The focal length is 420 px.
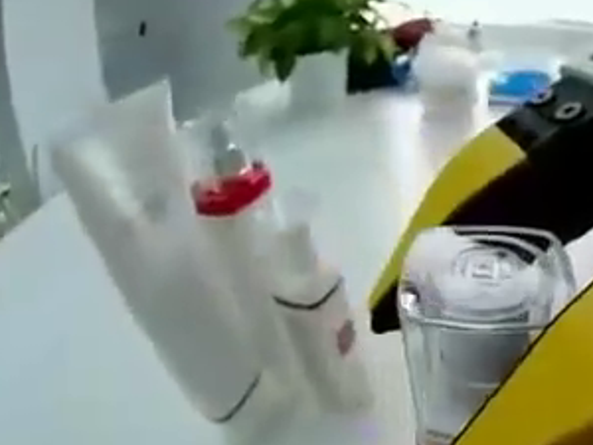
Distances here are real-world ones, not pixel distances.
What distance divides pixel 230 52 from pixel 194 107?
50.1 cm

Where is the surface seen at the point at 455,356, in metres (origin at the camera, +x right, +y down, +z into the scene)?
(0.023, 0.020, 0.057)

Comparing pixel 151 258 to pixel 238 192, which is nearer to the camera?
pixel 151 258

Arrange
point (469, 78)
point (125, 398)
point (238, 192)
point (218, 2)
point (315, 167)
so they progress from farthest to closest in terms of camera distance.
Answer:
point (218, 2), point (469, 78), point (315, 167), point (125, 398), point (238, 192)

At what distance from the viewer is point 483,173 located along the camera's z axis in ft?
0.25

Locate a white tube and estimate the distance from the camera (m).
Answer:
(159,262), 0.172 m

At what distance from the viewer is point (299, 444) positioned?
8.40 inches

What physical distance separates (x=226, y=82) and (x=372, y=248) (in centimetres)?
264.8

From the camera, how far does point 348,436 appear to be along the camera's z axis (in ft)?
0.68

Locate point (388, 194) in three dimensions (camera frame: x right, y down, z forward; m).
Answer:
(0.101, -0.031, 0.459)

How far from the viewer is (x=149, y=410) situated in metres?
0.27

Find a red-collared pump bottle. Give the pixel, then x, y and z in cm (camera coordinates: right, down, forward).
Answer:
[238, 242], at (-2.9, 0.9, 20.6)

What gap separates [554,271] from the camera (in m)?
0.06

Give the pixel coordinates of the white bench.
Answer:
[30,410]

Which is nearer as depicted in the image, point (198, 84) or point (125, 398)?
point (125, 398)

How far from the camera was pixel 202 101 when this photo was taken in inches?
114.52

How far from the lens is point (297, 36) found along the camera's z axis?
849 mm

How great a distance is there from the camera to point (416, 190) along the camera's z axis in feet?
1.49

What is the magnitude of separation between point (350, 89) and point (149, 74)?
2456 mm

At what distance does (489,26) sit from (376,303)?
6.896 ft

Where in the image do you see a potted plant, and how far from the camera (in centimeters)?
[311, 16], 85.8 centimeters

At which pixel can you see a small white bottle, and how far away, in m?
[317, 315], 0.186 m
